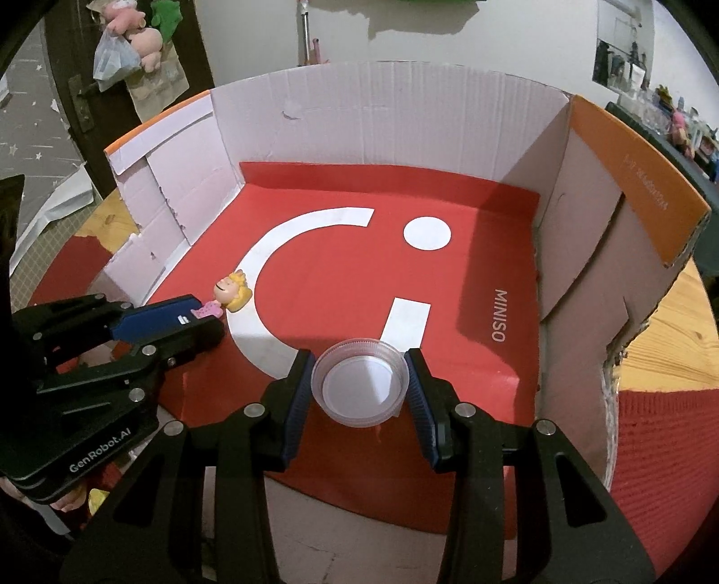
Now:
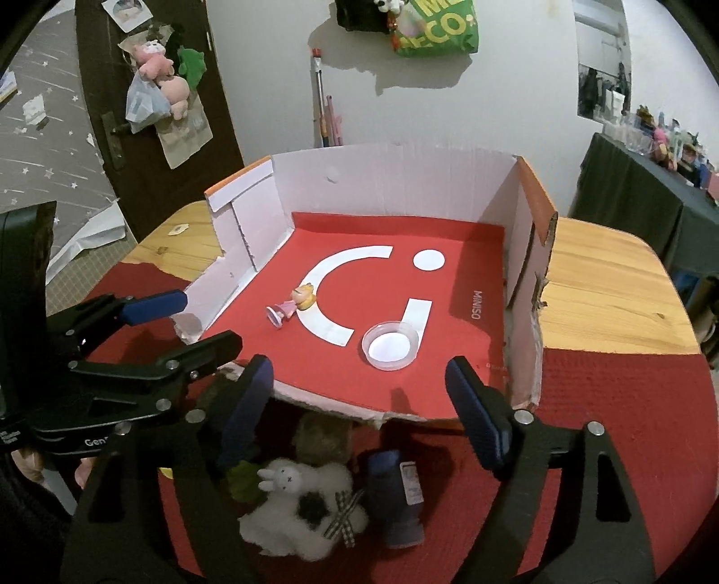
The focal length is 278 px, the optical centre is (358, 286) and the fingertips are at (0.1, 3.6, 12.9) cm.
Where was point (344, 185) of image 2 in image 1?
[308, 122]
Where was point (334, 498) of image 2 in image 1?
out of view
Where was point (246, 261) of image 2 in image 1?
[174, 234]
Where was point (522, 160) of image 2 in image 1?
[583, 100]
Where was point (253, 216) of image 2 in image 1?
[182, 173]
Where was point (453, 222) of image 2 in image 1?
[464, 178]
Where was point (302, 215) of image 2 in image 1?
[253, 166]
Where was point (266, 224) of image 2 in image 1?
[203, 182]
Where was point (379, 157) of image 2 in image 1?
[357, 81]
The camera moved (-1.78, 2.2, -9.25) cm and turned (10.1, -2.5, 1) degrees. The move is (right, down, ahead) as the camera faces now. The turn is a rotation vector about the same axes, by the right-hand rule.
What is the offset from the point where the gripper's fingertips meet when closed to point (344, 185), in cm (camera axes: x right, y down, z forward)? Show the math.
Match in image 1: (308, 122)
Lens distortion: too large to triangulate
Depth by eye ≈ 29.7 cm
Right of the camera ≈ -1.5 cm
Down from the camera ≈ -11.3 cm
From the fingertips = (right, down, depth) − fingertips = (-1.5, -11.3, 29.7) − (0.1, 3.6, 12.9) = (-1.6, -14.9, 16.8) cm
Is that point where the fingertips would close? no
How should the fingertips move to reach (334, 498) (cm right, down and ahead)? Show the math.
Match in image 1: out of view, so can't triangulate
Depth by eye ≈ 11.4 cm
Right of the camera ≈ -1.2 cm
Down from the camera ≈ 11.2 cm
From the fingertips = (right, down, depth) − fingertips = (-1.2, 11.2, 11.4) − (0.1, 3.6, 12.9) = (-1.3, 7.6, -1.5) cm
Is that point where the fingertips would close? no
